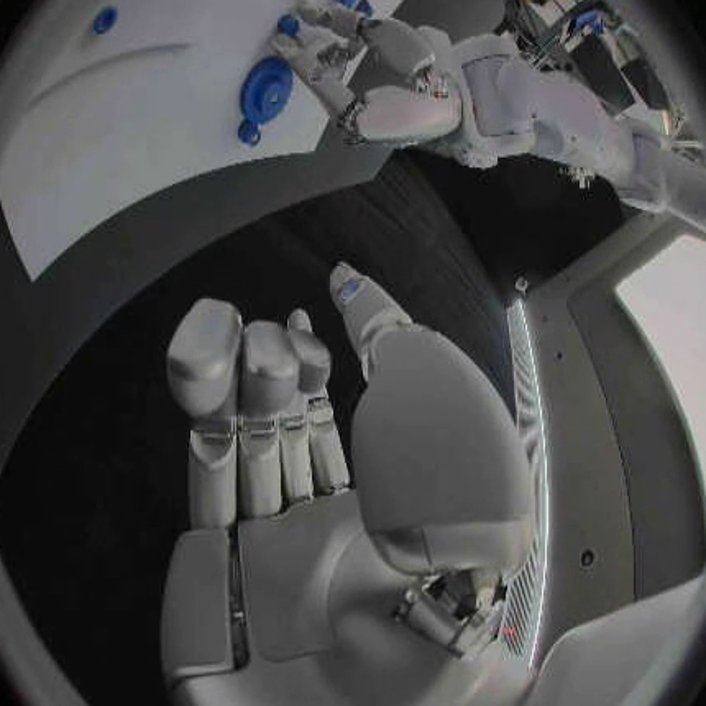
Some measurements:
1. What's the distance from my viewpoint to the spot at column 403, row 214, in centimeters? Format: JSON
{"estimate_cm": 148.0}
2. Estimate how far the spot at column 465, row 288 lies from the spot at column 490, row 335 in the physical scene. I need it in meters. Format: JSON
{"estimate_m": 0.405}
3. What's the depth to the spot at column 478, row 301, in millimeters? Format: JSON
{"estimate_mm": 1799}
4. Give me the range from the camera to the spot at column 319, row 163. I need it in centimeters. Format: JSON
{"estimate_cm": 36.9}
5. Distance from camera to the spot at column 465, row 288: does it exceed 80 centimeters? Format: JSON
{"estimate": true}
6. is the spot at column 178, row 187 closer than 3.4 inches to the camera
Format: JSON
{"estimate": false}
